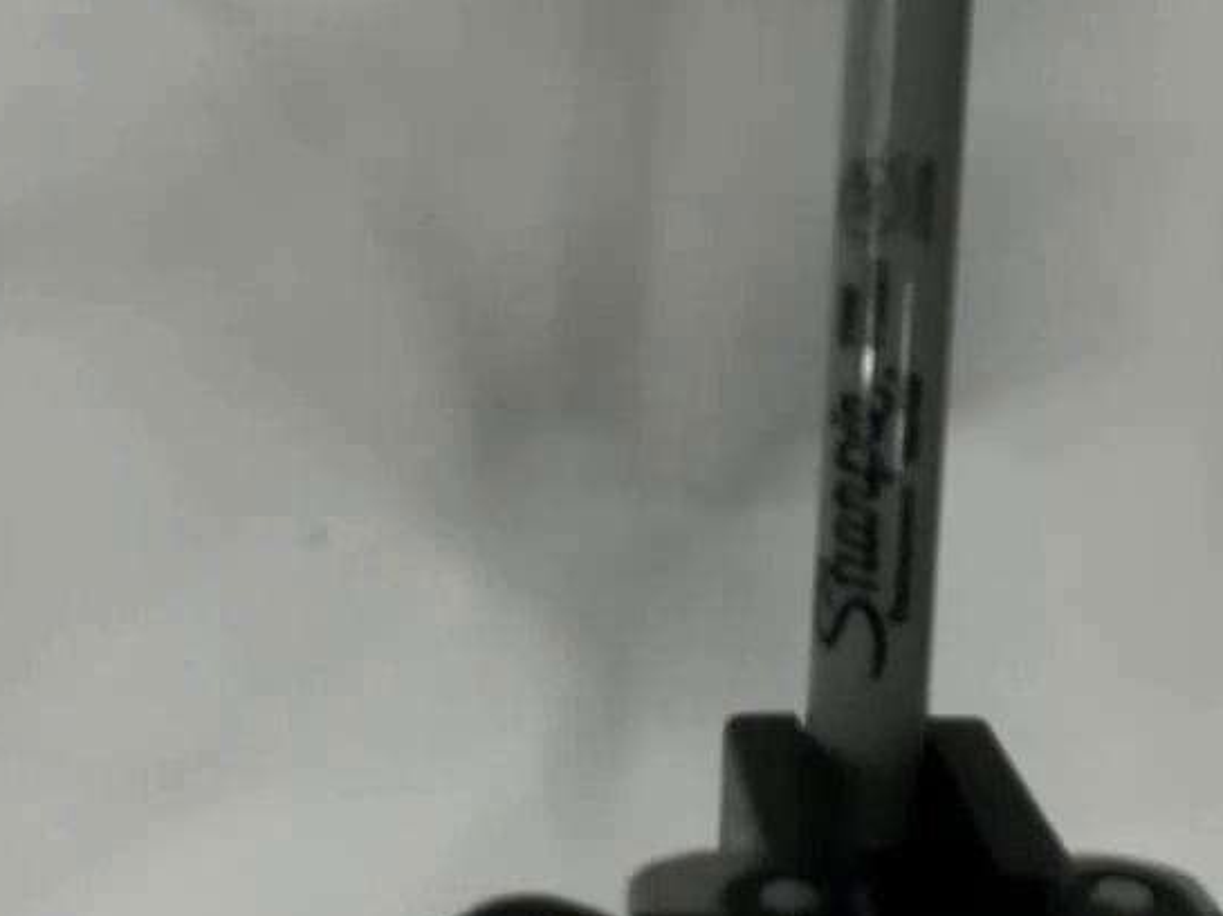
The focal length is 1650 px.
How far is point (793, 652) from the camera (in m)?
0.243
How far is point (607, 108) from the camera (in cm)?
21.4
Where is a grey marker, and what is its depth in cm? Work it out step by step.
Position in the image: (894, 326)
Edge pixels: (830, 355), (950, 363)
Span in the image = √((950 − 830)² + (363 − 355)²) = 120 px
True span ≈ 1.1 cm
Depth = focal length × true span ÷ span in the image = 1650 × 1.1 ÷ 120 = 15.1 cm
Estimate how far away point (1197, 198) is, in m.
0.215
